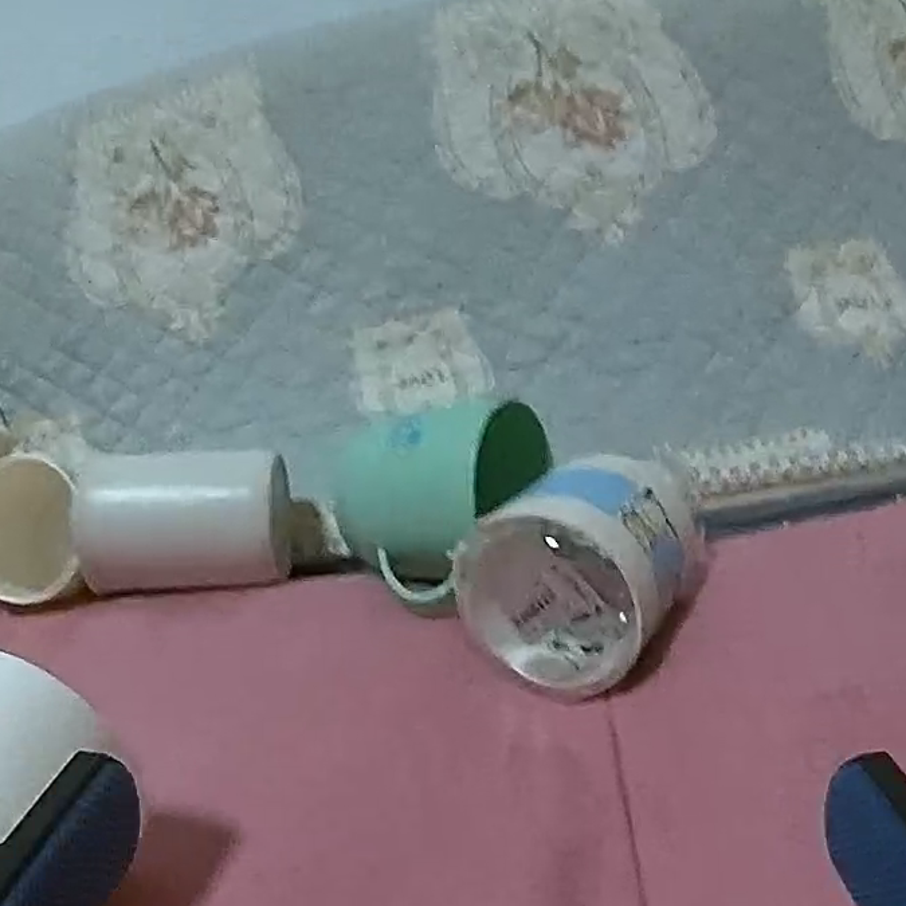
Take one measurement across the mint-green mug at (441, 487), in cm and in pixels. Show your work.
True span ~ 11.6 cm
Opposite edges: (340, 529), (548, 443)
Apparent span = sqrt((548 - 340)**2 + (529 - 443)**2) = 225 px
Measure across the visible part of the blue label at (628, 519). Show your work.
True span ~ 6.6 cm
Opposite edges: (555, 469), (683, 558)
Apparent span = sqrt((683 - 555)**2 + (558 - 469)**2) = 156 px
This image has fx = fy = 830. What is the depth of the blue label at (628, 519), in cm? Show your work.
Depth = focal length * true span / apparent span = 830 * 6.6 / 156 = 35.1 cm
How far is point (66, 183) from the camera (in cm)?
55.5
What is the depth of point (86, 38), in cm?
58.8
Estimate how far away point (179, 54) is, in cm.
59.4
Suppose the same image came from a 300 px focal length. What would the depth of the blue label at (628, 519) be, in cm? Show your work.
Depth = focal length * true span / apparent span = 300 * 6.6 / 156 = 12.7 cm
